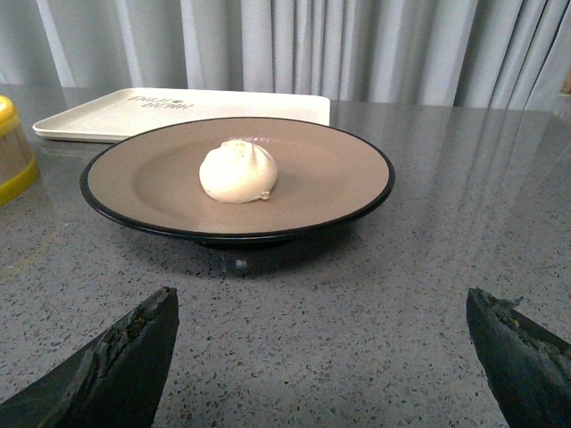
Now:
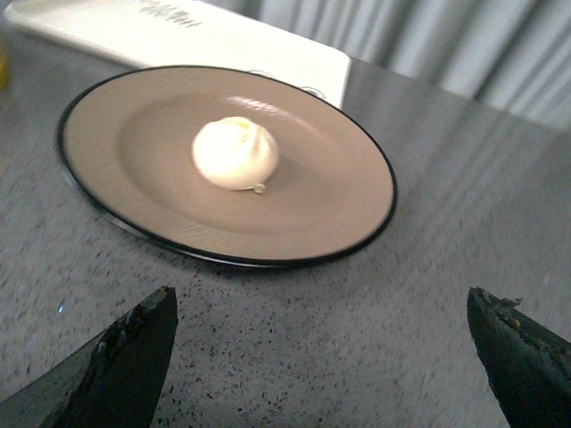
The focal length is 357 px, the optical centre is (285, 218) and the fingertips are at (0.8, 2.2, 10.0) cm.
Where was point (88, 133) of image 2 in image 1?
[107, 179]
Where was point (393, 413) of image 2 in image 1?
[446, 361]
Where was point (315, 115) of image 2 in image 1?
[305, 135]
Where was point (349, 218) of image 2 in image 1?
[352, 198]
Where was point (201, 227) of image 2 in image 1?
[216, 225]
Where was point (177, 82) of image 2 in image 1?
[177, 136]
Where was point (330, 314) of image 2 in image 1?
[359, 289]
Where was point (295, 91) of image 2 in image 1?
[282, 121]
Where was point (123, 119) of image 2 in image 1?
[135, 168]
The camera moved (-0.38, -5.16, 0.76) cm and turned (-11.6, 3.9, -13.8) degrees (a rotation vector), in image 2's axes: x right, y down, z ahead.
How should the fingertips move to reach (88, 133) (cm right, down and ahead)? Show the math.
Same point in image 1: (107, 179)
Lens distortion: small
With the camera's turn undone = (107, 179) rotated by (11.6, -3.9, 13.8) degrees = (89, 51)
Parallax in y = 51 - 133 = -82 px
Pixels from centre = 51 - 218 = -167 px
Depth = (focal length × move down - pixels from centre × move ahead) / parallax = (357 × (-5.16) - (-167) × 0.76) / (-82) = (-1842.12 - (-126.92)) / (-82) = -1715.2 / (-82) = 20.9 cm
Right of the camera ≈ -11.7 cm
Down from the camera ≈ -5.0 cm
Offset = (right, down, depth) - fingertips = (-11.7, -5.0, 20.9) - (0.8, 2.2, 10.0) = (-12.5, -7.2, 10.9) cm
Between the fingers? no
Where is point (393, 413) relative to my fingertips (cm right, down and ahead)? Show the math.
Same point in image 1: (446, 361)
Lens distortion: small
With the camera's turn undone = (446, 361) rotated by (11.6, -3.9, 13.8) degrees = (382, 308)
Parallax in y = 308 - 413 = -105 px
Pixels from centre = 308 - 218 = 90 px
Depth = (focal length × move down - pixels from centre × move ahead) / parallax = (357 × (-5.16) - 90 × 0.76) / (-105) = (-1842.12 - 68.4) / (-105) = -1910.52 / (-105) = 18.2 cm
Right of the camera ≈ 5.5 cm
Down from the camera ≈ 10.1 cm
Offset = (right, down, depth) - fingertips = (5.5, 10.1, 18.2) - (0.8, 2.2, 10.0) = (4.7, 7.9, 8.2) cm
Between the fingers? no
